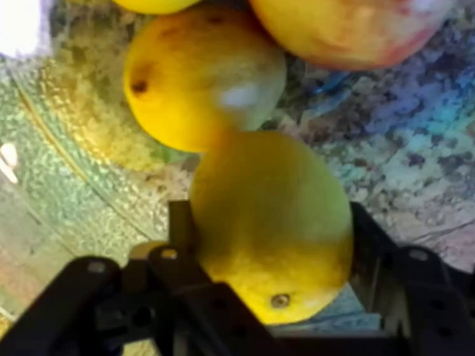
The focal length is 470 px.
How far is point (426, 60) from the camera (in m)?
0.215
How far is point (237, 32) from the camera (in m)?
0.169
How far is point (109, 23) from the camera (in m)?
0.222
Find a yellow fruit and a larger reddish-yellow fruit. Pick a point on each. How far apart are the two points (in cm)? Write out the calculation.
Yellow fruit: pixel (190, 89), depth ≈ 16.5 cm
Larger reddish-yellow fruit: pixel (351, 6), depth ≈ 13.6 cm
Gap across the image ≈ 4.9 cm
Depth gap = 16.5 − 13.6 = 2.9 cm
Distance = √(gap across the image² + depth gap²) = √(4.9² + 2.9²) = 5.7 cm
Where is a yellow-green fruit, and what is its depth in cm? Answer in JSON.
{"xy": [281, 281], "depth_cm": 13.8}
